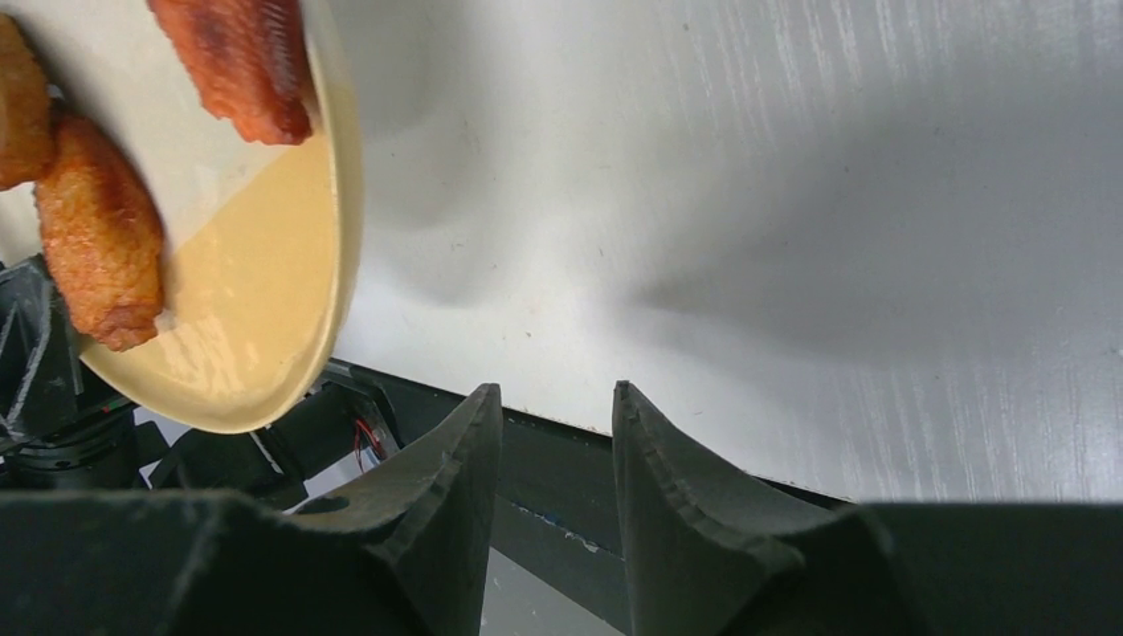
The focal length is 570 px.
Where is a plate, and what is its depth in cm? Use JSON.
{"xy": [258, 204], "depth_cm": 17.0}
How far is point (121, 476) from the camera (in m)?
0.332
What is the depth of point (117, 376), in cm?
23.6
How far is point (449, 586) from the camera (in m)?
0.075
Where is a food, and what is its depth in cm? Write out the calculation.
Location: (99, 221)
Edge pixels: (82, 116), (121, 350)
Span in the image = √((121 - 82)² + (350 - 116)²) = 237 px
Physical span ≈ 8.8 cm
Depth = focal length · physical span / span in the image = 570 · 8.8 / 237 = 21.2 cm
